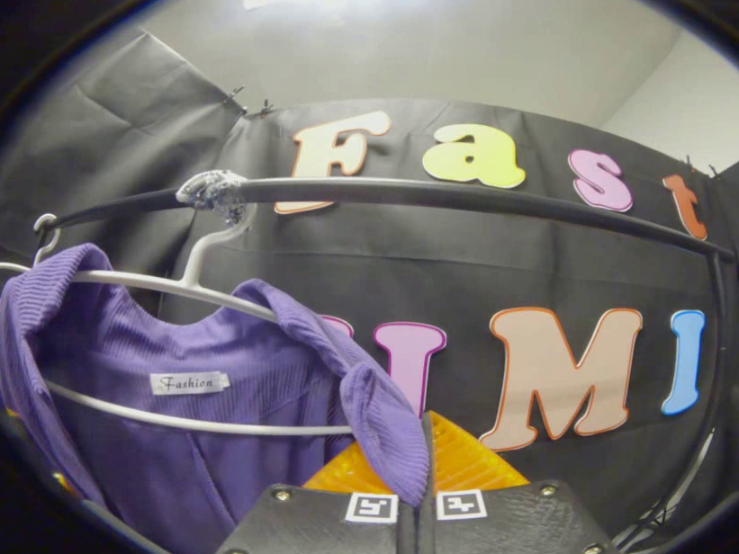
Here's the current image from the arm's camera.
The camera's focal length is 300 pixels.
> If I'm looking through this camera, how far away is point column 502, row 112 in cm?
66.3 cm.
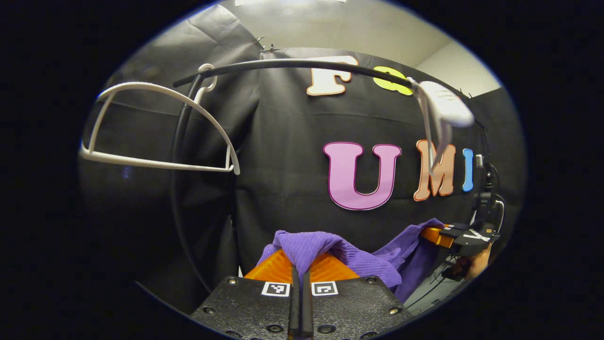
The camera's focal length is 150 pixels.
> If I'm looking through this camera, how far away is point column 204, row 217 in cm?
35.7 cm.
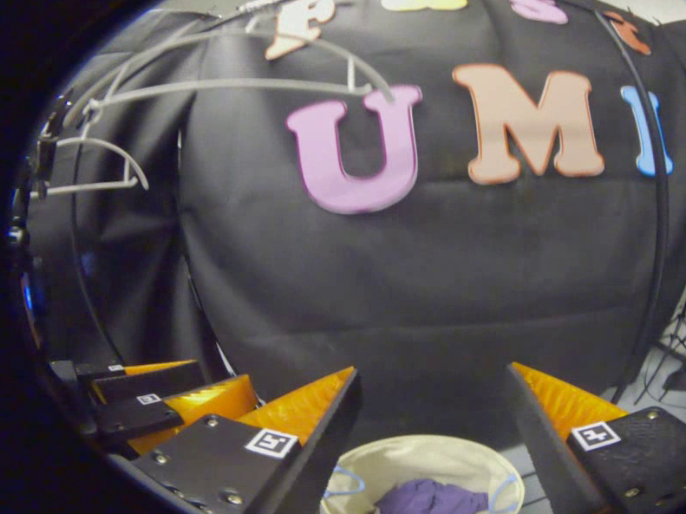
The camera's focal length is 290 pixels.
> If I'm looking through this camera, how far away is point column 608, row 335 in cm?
46.6 cm.
